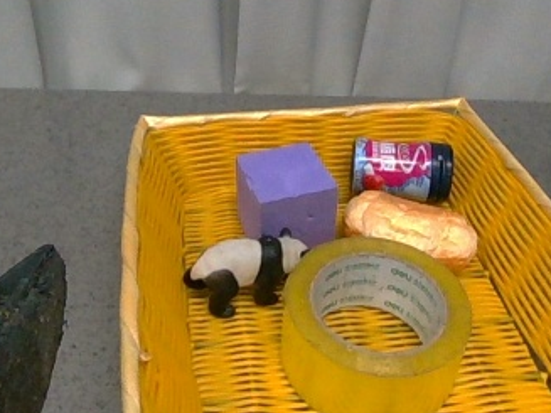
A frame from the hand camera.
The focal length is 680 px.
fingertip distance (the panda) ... 34 centimeters.
